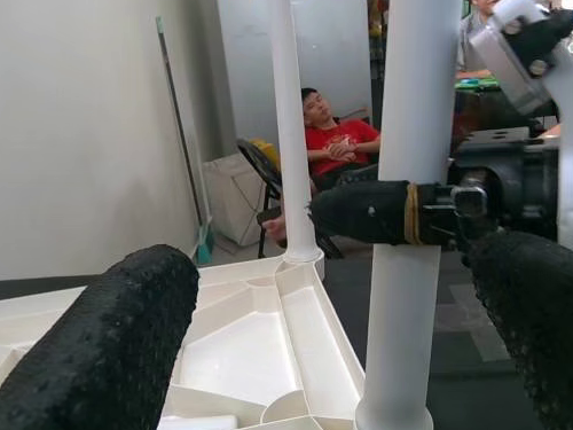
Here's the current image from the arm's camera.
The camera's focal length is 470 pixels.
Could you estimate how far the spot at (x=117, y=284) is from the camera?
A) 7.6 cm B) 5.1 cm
A) 7.6 cm
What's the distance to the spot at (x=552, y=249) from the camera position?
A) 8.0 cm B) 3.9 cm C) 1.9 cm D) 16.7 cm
A) 8.0 cm
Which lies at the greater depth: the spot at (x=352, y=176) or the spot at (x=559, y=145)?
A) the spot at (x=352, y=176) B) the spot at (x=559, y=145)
A) the spot at (x=352, y=176)
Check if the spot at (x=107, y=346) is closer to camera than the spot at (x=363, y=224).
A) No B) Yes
B) Yes
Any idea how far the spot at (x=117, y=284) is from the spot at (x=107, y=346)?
1.3 cm
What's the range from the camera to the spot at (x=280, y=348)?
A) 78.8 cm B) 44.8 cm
B) 44.8 cm
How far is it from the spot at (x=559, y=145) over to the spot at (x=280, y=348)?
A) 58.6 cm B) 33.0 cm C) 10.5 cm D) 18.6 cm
B) 33.0 cm
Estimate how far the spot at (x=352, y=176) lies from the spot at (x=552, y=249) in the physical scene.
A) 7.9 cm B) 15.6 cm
B) 15.6 cm
